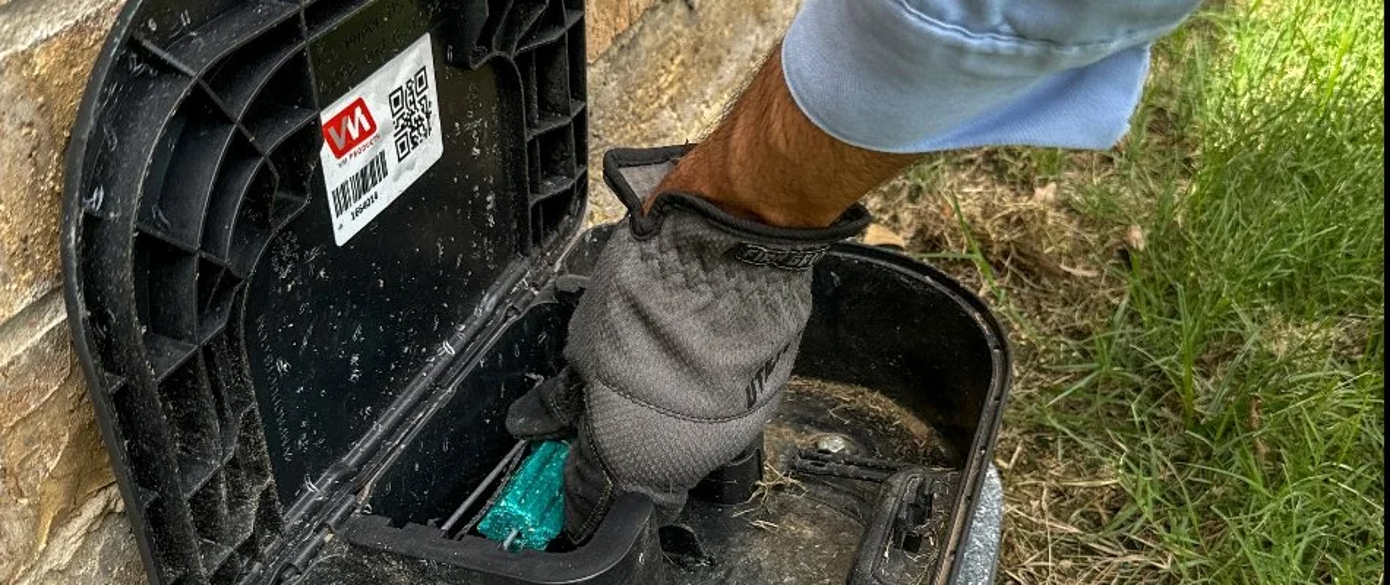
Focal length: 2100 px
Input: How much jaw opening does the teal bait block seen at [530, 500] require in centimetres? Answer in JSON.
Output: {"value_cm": 3.1}
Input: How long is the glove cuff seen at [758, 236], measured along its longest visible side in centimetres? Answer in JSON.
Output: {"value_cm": 10.4}
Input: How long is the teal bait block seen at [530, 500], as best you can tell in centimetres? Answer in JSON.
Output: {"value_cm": 5.4}
